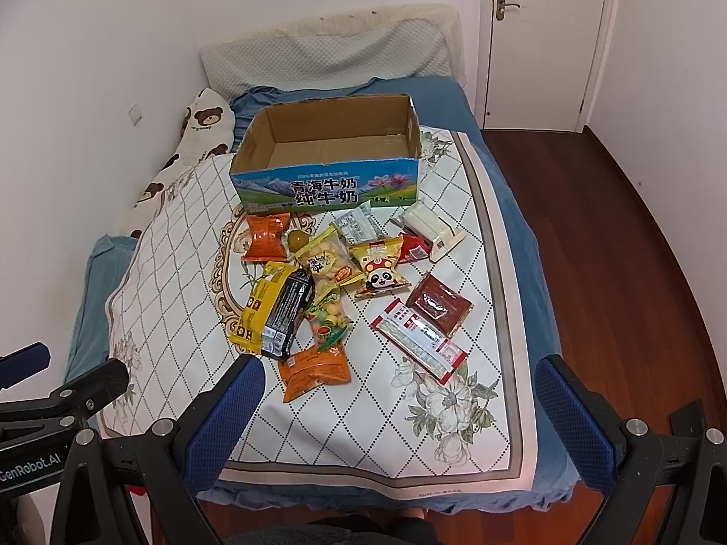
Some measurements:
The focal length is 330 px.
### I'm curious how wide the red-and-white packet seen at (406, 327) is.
About 5 cm.

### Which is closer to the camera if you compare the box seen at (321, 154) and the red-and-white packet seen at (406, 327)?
The red-and-white packet.

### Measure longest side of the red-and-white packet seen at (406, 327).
About 13 cm.

